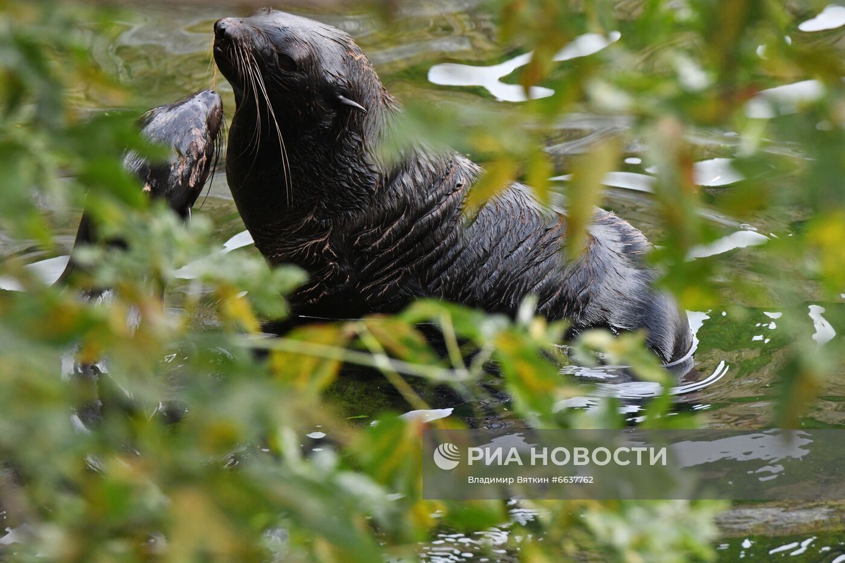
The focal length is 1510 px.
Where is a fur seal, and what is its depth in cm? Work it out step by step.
Position in the image: (403, 201)
Edges: (213, 52), (680, 356)
Size in pixels = sqrt((680 - 213)^2 + (356 - 52)^2) = 557 px
Real size ≈ 95.0 cm
Depth = focal length * real size / size in pixels = 1510 * 95.0 / 557 = 257.5 cm
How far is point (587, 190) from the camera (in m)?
1.264
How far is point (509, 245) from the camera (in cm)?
257.5
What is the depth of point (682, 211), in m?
1.260
